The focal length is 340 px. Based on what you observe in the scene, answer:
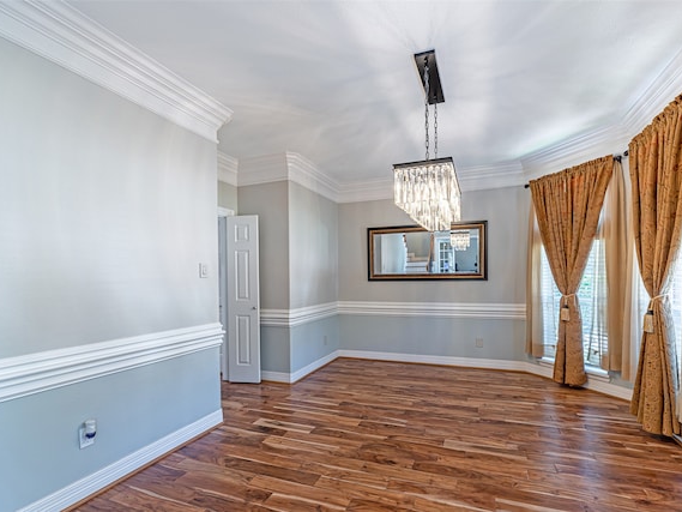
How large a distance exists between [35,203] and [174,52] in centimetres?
120

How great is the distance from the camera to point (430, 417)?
304 cm

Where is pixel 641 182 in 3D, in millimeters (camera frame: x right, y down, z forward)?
(2454, -596, 2754)

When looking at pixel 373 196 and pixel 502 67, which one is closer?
pixel 502 67

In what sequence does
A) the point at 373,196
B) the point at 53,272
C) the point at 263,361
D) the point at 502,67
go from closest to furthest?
1. the point at 53,272
2. the point at 502,67
3. the point at 263,361
4. the point at 373,196

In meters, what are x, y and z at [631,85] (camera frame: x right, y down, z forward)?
(2.20, -1.29, 2.57)

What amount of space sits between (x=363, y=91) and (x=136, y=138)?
65.2 inches

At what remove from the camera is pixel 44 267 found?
1.87 metres

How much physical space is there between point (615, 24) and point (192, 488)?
3689mm

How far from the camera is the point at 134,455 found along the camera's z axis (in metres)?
2.31

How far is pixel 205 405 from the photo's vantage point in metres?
2.90

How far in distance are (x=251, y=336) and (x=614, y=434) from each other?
3.56 m

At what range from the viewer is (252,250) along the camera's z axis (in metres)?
4.12

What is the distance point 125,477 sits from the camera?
87.7 inches

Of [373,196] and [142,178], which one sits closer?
[142,178]

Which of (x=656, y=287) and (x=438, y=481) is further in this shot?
(x=656, y=287)

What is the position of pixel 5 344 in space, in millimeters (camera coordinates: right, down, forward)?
(-1635, 432, 1721)

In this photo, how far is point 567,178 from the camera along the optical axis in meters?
3.72

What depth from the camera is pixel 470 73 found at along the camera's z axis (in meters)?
2.38

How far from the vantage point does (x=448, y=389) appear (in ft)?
12.5

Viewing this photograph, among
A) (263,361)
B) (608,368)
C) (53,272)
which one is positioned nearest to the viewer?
(53,272)

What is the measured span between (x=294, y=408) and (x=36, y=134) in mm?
2815

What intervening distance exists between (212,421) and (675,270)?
150 inches
